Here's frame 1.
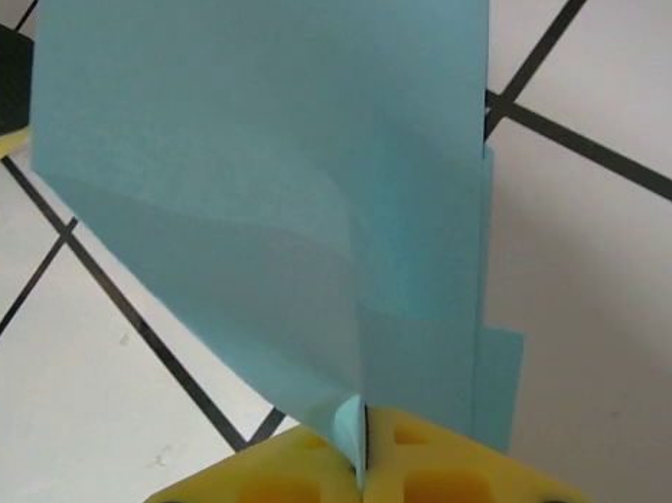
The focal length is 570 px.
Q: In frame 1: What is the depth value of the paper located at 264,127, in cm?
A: Its depth is about 15.0 cm.
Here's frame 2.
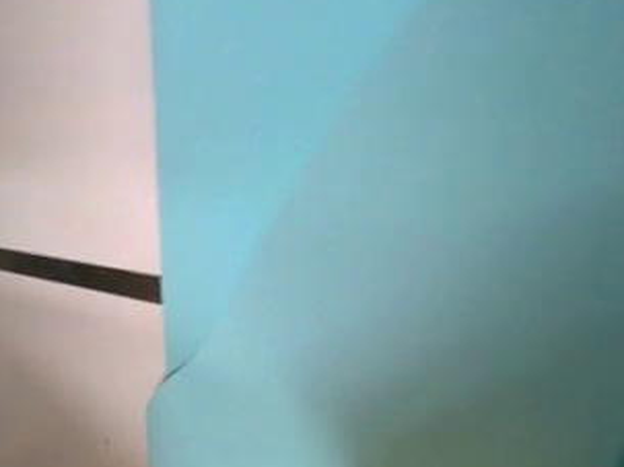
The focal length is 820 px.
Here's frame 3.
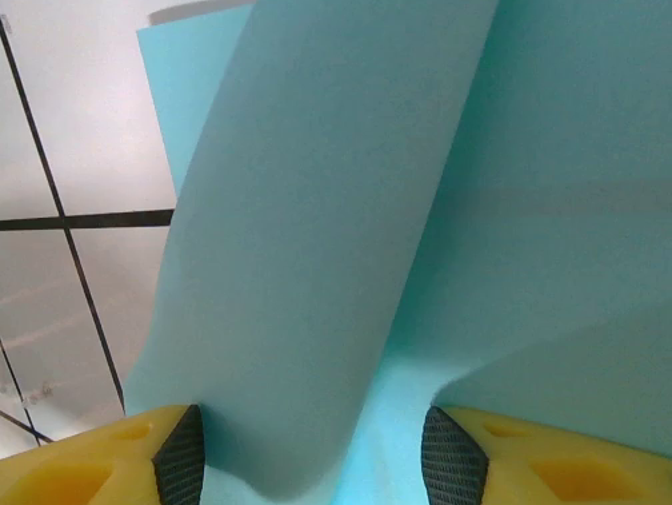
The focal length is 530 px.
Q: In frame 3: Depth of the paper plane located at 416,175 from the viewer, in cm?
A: It's about 7.3 cm away.
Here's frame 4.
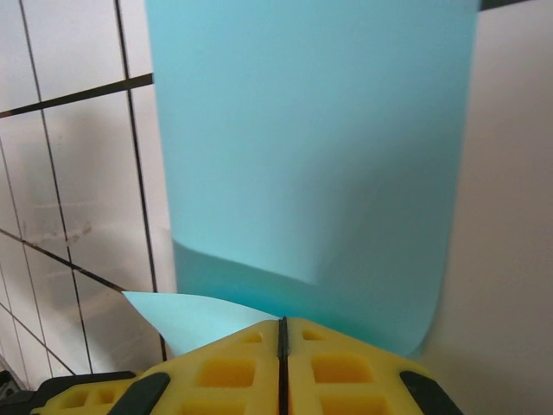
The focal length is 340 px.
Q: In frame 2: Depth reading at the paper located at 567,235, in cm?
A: Looks like 6.8 cm.
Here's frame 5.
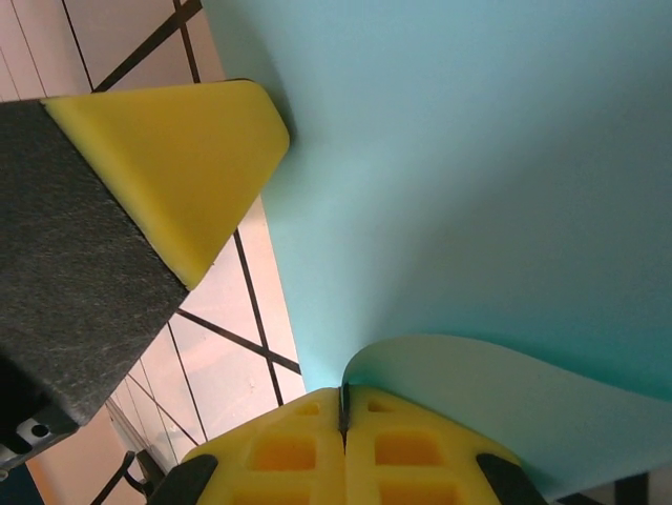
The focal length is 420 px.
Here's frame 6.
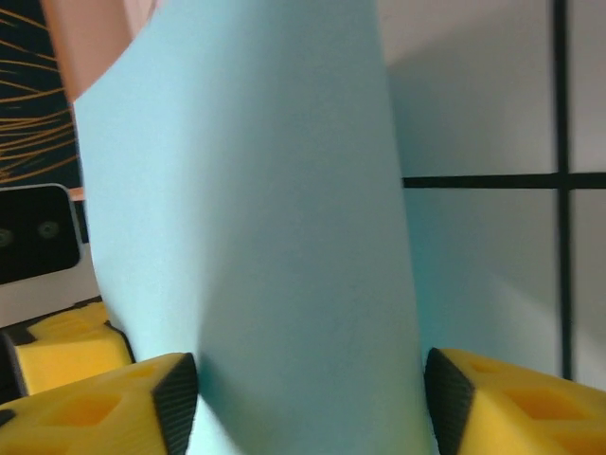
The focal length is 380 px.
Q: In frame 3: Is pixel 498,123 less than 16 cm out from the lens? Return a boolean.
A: True
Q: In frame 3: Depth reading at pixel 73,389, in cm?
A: 19.1 cm, roughly.
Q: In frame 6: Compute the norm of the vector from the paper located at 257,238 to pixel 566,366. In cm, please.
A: 9.2 cm or so.
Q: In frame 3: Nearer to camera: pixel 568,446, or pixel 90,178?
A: Pixel 568,446, I think.
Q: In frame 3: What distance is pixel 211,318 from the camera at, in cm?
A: Roughly 9.6 cm.
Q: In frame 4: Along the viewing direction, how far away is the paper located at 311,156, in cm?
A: 9.1 cm or so.
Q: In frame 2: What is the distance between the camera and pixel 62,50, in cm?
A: 11.5 cm, roughly.
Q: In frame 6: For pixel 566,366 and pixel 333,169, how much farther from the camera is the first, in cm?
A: Roughly 2.4 cm farther from the camera.
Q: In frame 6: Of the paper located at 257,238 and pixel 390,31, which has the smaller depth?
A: The paper located at 257,238 sits closer.
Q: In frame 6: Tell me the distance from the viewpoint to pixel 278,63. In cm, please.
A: Maybe 7.5 cm.
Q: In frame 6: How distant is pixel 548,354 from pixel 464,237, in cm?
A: Looks like 4.1 cm.
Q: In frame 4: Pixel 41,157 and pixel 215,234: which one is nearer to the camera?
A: Should be pixel 215,234.
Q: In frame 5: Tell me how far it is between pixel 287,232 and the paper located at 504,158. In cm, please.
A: I get 5.9 cm.
